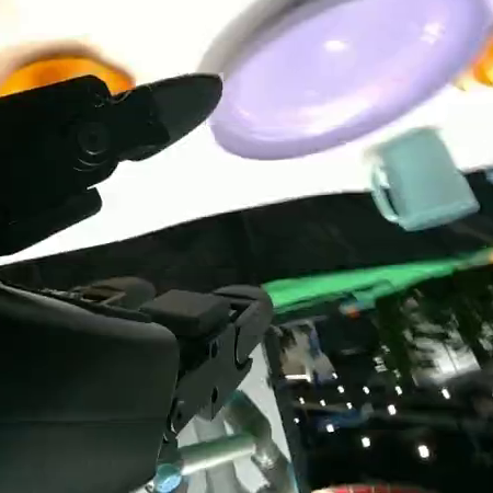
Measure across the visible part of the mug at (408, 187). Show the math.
Actual size ≈ 9.3 cm
Opposite edges: (375, 204), (454, 165)
Apparent size = sqrt((454 - 375)^2 + (204 - 165)^2) = 88 px
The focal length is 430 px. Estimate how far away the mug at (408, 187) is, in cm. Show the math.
Distance = focal length * actual size / apparent size = 430 * 9.3 / 88 = 45.4 cm
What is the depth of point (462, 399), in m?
4.18
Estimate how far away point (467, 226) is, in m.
1.01
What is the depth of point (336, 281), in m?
0.98
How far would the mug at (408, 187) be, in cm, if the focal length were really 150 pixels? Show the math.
Distance = focal length * actual size / apparent size = 150 * 9.3 / 88 = 15.9 cm
